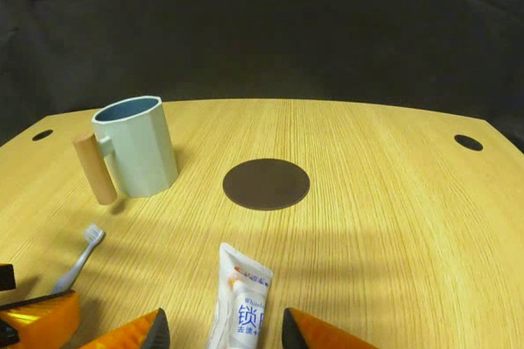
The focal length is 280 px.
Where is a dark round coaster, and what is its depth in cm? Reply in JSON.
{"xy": [267, 184], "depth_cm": 28.6}
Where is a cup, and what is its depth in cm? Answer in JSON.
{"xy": [126, 142], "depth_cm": 24.8}
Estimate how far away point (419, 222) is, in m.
0.211
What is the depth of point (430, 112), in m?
0.402
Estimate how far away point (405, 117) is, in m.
0.392
